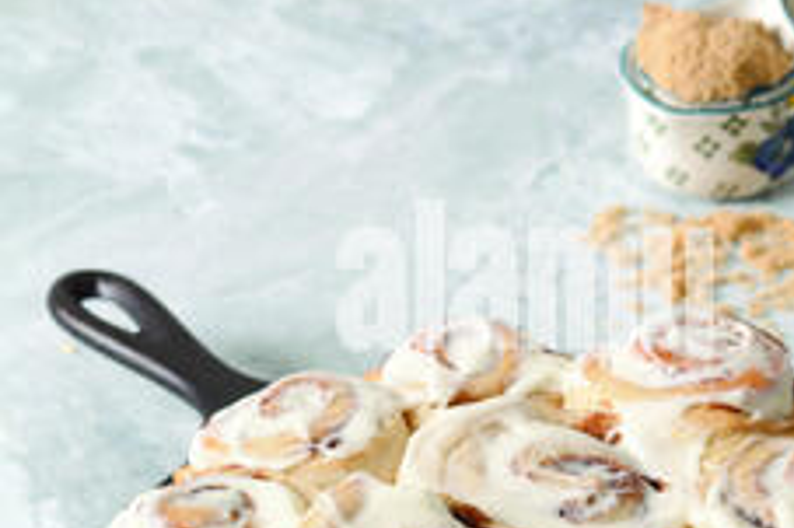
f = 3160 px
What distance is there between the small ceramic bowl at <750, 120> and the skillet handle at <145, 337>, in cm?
They're about 29.7 cm apart.
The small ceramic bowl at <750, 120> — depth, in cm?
135.7 cm, roughly.
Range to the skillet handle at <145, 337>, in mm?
Around 1213 mm.
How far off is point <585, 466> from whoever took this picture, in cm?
Maybe 106.4 cm.
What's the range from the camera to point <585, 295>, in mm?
Maybe 1334 mm.
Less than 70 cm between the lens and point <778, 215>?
No
